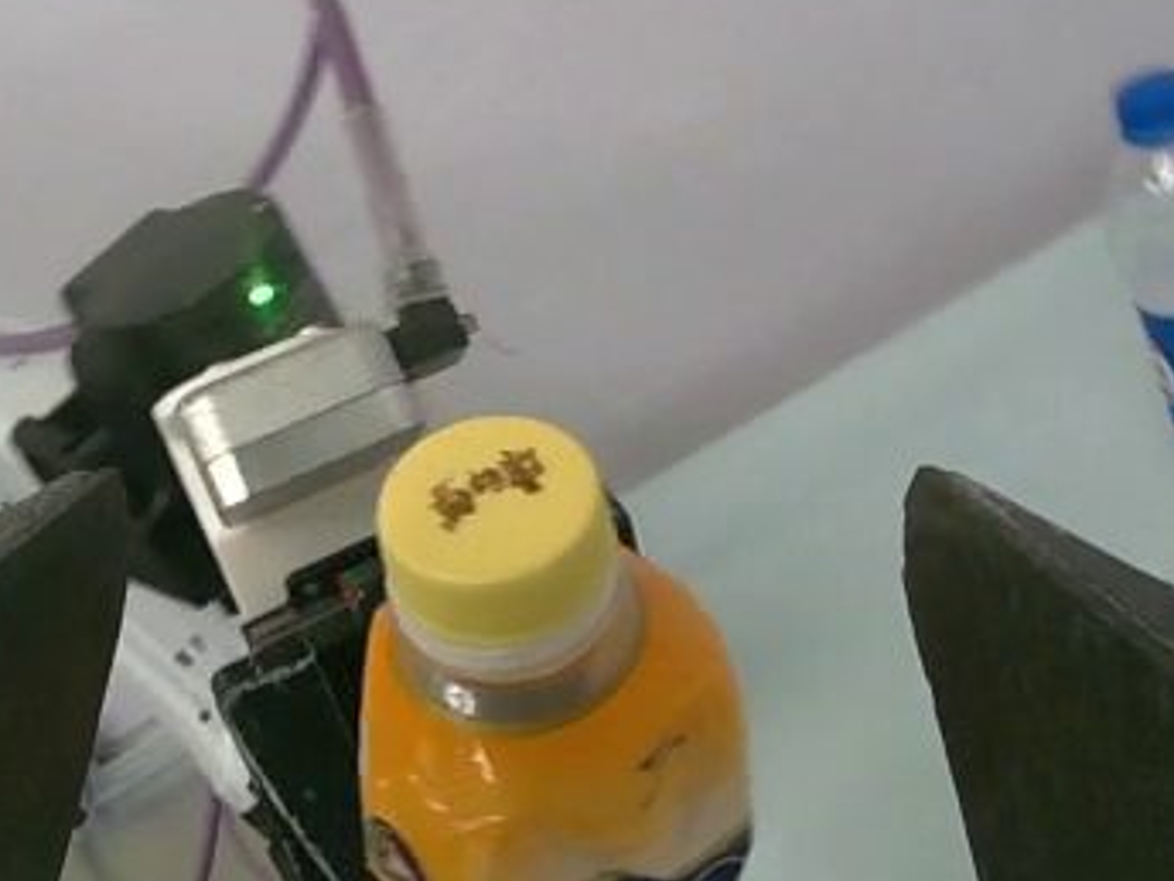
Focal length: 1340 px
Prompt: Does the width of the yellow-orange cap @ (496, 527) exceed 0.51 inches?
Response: Yes

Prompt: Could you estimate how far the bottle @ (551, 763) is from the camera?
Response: Roughly 0.175 meters

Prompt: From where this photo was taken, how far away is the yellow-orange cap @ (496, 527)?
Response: Roughly 0.161 meters

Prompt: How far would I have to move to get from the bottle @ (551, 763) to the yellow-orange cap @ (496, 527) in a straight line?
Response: Roughly 0.037 meters

